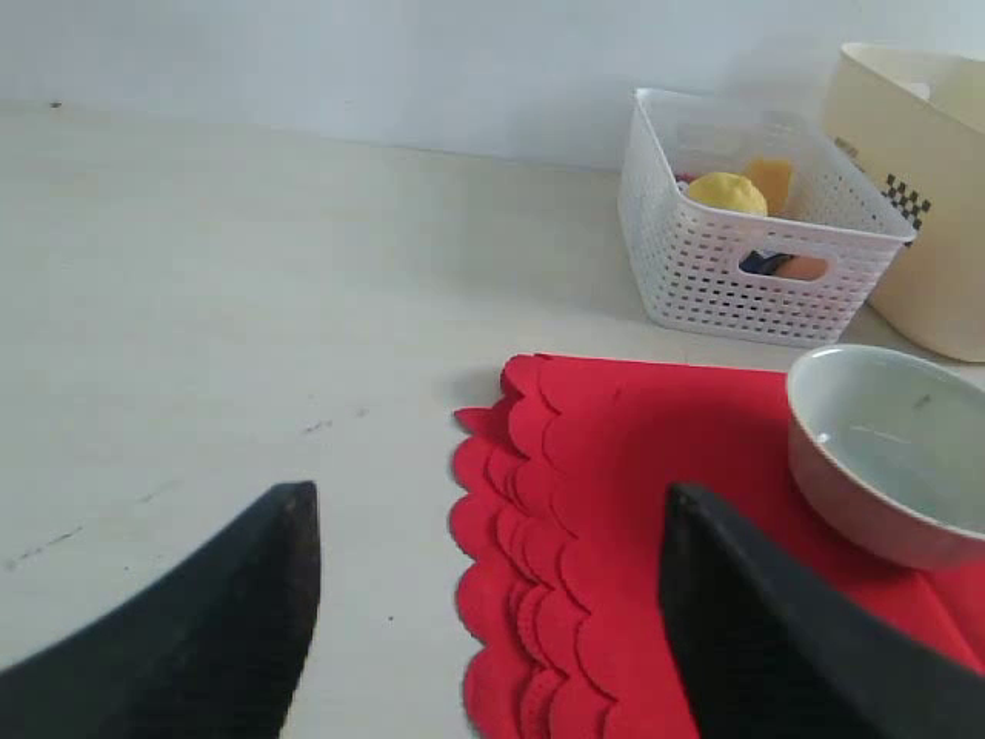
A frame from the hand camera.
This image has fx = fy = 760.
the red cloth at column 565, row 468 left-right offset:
1.4 inches to the right
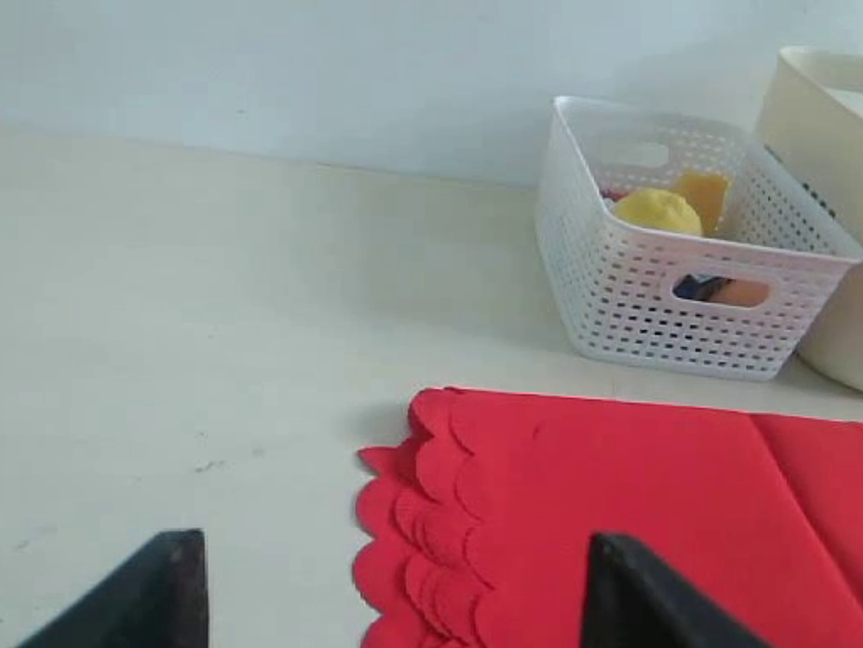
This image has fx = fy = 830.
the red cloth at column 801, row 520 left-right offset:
7.5 inches to the right
